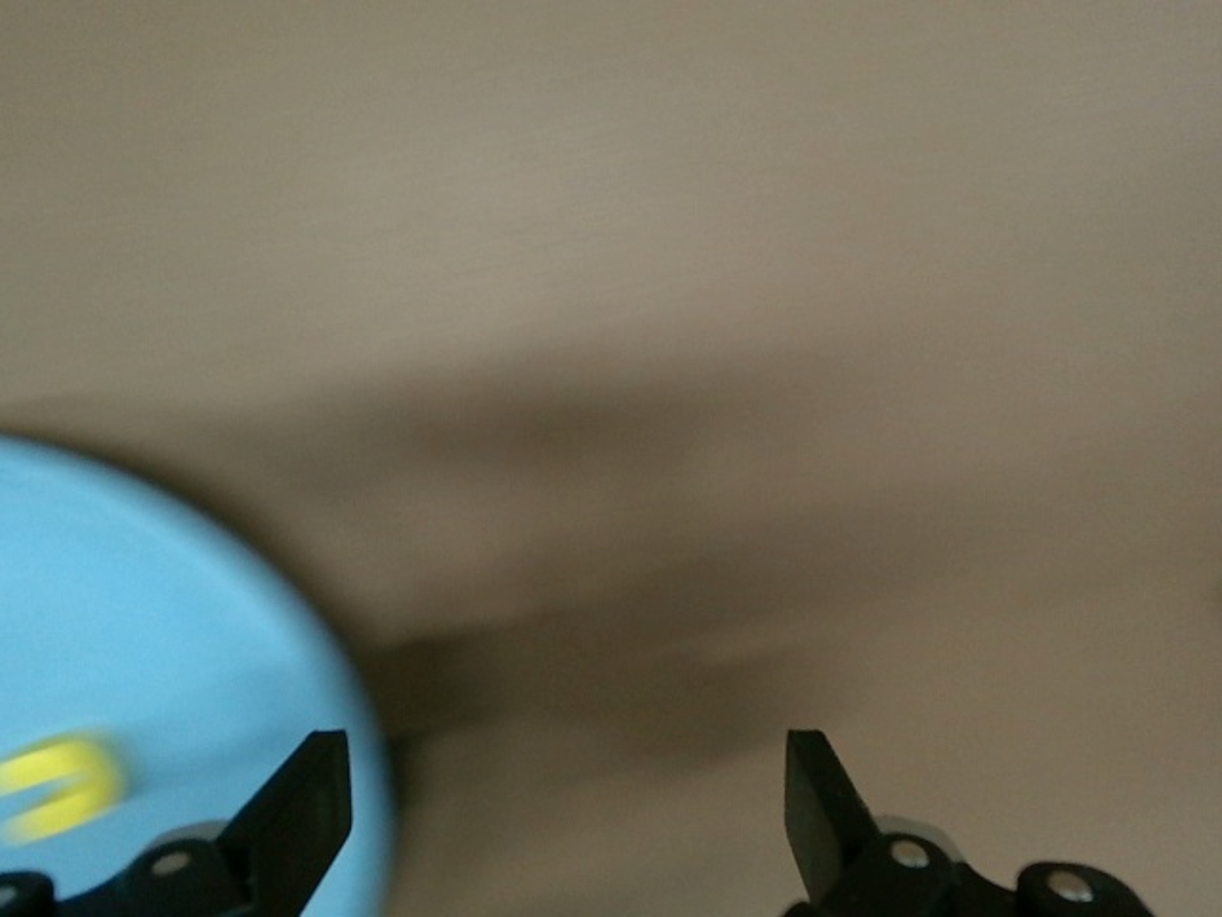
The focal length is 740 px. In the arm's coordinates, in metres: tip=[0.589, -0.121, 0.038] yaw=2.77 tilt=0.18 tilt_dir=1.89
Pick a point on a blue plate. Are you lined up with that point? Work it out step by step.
Blue plate: at (151, 631)
Spot straight below the gripper: (561, 650)
Offset right in the picture ≈ -0.104 m
Offset up in the picture ≈ 0.017 m
Picture right, in the arm's axes = (cos(yaw), sin(yaw)) = (cos(2.77), sin(2.77)) = (-0.932, 0.363)
Picture up, in the arm's axes = (-sin(yaw), cos(yaw)) = (-0.363, -0.932)
Move = offset right · picture right + offset up · picture up = -0.104 · (-0.932, 0.363) + 0.017 · (-0.363, -0.932) = (0.091, -0.054) m
Target = tip + move = (0.589, -0.121) + (0.091, -0.054) = (0.680, -0.175) m
Distance to move = √(0.091² + (-0.054)²) = 0.106 m
Lined up (within 0.02 m)? 0.106 ≥ 0.02, so no
